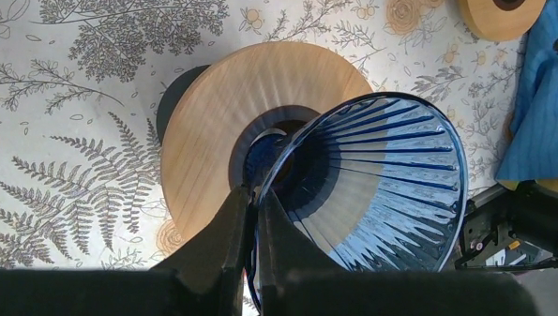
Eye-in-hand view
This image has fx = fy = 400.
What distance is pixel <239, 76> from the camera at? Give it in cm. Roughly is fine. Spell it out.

Seventeen centimetres.

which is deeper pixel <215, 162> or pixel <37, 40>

Pixel <37, 40>.

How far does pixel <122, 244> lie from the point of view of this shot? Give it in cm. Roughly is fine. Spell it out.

Thirty-two centimetres.

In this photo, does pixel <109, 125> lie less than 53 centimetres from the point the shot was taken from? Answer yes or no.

Yes.

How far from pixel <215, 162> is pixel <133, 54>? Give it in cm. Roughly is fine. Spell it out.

Sixteen centimetres.

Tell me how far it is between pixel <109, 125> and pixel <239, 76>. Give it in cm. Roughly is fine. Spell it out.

Sixteen centimetres.

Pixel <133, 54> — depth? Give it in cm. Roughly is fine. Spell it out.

Twenty-nine centimetres.

